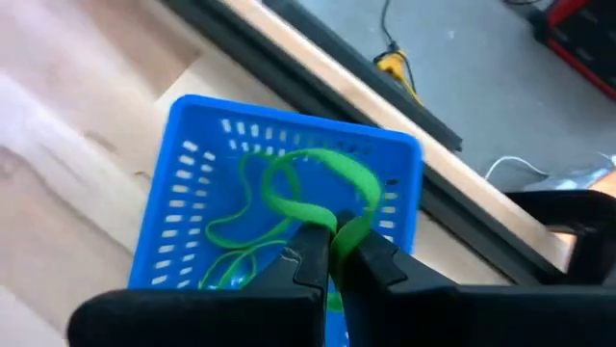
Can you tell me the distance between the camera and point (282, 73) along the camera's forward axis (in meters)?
0.182

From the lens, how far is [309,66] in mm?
186

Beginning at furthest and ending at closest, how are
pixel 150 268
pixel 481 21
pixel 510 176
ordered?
1. pixel 481 21
2. pixel 510 176
3. pixel 150 268

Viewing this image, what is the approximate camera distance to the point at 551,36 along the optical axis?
3.567 feet

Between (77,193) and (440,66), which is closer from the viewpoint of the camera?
(77,193)

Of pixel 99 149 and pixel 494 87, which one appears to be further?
pixel 494 87

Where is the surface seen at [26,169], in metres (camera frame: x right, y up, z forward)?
(-0.164, 0.001, 0.182)

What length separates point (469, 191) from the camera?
188 mm

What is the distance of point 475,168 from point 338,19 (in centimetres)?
69.4

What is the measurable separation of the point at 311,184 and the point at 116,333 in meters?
0.156

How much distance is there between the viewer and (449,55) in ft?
3.623

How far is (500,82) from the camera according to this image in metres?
1.100

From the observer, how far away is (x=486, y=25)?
1130 millimetres

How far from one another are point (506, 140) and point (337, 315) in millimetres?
1132

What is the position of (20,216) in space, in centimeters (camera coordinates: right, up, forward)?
(-16.4, -2.7, 17.8)

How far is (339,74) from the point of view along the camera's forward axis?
193 millimetres

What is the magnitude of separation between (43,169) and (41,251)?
0.047 m
